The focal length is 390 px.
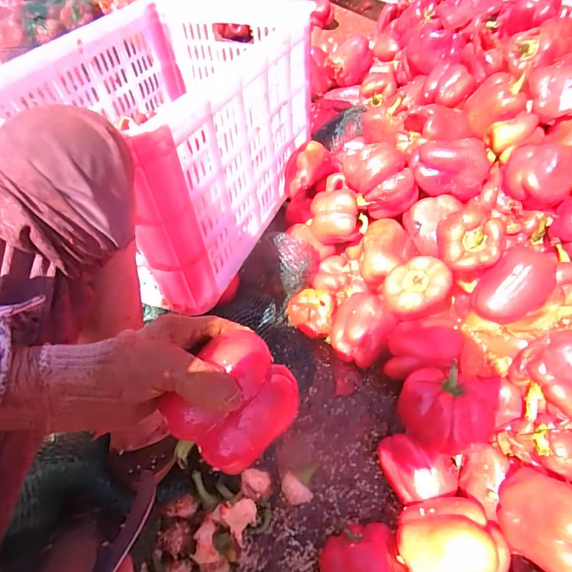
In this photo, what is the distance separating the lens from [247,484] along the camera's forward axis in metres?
0.523

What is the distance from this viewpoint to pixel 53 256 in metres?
0.302

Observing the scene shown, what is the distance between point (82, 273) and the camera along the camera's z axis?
0.331 m

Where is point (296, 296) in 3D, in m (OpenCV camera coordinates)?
(0.017, 0.018, 0.670)

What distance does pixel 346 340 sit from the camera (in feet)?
1.978

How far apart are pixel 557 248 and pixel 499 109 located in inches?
9.65

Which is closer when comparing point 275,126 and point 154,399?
point 154,399

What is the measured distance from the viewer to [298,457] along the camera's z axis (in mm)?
578

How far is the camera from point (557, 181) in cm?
55.3

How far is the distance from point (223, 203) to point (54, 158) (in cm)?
29.0

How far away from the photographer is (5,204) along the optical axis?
0.277 m

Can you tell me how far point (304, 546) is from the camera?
519mm

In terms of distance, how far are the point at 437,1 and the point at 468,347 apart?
0.801 meters

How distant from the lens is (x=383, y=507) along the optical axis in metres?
0.535

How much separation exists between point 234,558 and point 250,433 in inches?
13.21

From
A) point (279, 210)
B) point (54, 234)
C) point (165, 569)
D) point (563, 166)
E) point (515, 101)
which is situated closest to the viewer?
point (54, 234)

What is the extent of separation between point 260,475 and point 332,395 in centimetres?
16.2

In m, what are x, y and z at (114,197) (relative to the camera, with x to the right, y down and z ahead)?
(-0.147, -0.076, 0.336)

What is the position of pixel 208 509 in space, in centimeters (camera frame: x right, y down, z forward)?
(-10.2, 29.6, 52.1)

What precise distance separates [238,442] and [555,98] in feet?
2.165

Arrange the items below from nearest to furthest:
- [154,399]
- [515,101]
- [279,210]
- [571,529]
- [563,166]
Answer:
[154,399] < [571,529] < [563,166] < [515,101] < [279,210]

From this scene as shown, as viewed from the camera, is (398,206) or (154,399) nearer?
(154,399)

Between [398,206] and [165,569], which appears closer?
[165,569]
